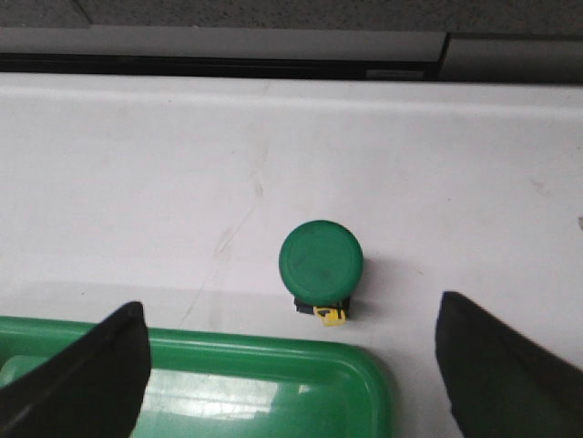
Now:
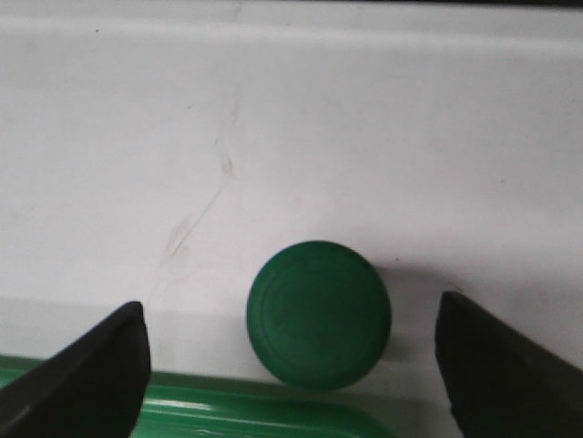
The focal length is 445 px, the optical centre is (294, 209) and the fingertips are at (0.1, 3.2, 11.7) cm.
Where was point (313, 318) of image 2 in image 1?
[317, 262]
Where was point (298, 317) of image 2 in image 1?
[308, 262]
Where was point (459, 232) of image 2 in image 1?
[419, 234]
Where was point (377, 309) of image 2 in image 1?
[355, 256]
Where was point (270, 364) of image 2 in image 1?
[292, 289]
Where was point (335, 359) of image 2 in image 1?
[331, 283]
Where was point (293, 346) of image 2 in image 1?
[306, 277]
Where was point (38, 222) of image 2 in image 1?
[126, 231]
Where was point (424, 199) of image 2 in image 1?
[395, 211]
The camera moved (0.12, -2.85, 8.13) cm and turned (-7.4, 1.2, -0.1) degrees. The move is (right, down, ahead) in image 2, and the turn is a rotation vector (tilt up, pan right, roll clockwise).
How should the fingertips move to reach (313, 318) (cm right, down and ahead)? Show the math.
Match in image 1: (317, 262)
Lens distortion: small
With the camera's turn undone = (317, 262) rotated by (7.4, -1.2, 0.1) degrees = (307, 204)
Disparity in y = 204 - 318 = -114 px
Pixels from centre = 204 - 209 = -5 px
Depth = (focal length * move down - pixels from centre * move ahead) / disparity = (445 * (-2.85) - (-5) * 8.13) / (-114) = (-1268.25 - (-40.65)) / (-114) = -1227.6 / (-114) = 10.8 cm
Right of the camera = (x - centre x) * depth / focal length = (313 - 294) * 10.8 / 445 = 0.5 cm
Down from the camera = (y - centre y) * depth / focal length = (318 - 209) * 10.8 / 445 = 2.6 cm
Offset = (right, down, depth) - fingertips = (0.5, 2.6, 10.8) - (0.1, 3.2, 11.7) = (0.4, -0.6, -0.9) cm
Between the fingers? yes
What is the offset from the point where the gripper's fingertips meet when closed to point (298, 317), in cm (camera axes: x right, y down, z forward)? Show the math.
Match in image 1: (308, 262)
Lens distortion: small
With the camera's turn undone = (308, 262) rotated by (7.4, -1.2, 0.1) degrees = (299, 204)
Disparity in y = 204 - 317 = -113 px
Pixels from centre = 204 - 209 = -5 px
Depth = (focal length * move down - pixels from centre * move ahead) / disparity = (445 * (-2.85) - (-5) * 8.13) / (-113) = (-1268.25 - (-40.65)) / (-113) = -1227.6 / (-113) = 10.9 cm
Right of the camera = (x - centre x) * depth / focal length = (298 - 294) * 10.9 / 445 = 0.1 cm
Down from the camera = (y - centre y) * depth / focal length = (317 - 209) * 10.9 / 445 = 2.6 cm
Offset = (right, down, depth) - fingertips = (0.1, 2.6, 10.9) - (0.1, 3.2, 11.7) = (0.0, -0.6, -0.8) cm
Between the fingers? yes
